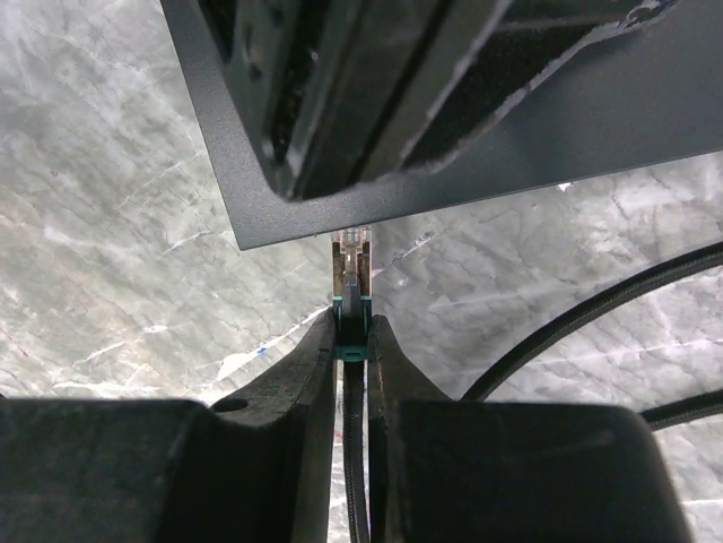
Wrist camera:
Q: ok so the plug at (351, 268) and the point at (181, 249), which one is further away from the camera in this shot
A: the point at (181, 249)
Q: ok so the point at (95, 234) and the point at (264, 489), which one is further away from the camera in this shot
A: the point at (95, 234)
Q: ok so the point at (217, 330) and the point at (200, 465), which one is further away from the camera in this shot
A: the point at (217, 330)
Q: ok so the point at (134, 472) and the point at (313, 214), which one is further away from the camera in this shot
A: the point at (313, 214)
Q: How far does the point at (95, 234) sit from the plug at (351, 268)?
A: 107 millimeters
